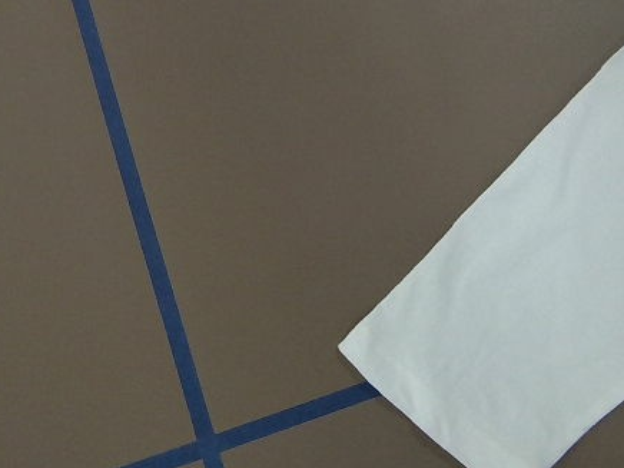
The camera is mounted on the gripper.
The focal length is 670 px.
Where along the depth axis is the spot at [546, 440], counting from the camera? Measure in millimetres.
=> 378 millimeters
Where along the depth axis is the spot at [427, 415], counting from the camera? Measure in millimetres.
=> 377 millimeters
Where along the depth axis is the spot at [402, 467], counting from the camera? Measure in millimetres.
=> 375 millimeters
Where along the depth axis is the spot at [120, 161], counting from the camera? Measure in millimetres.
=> 390 millimeters
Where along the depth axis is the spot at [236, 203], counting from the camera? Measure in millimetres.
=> 390 millimeters
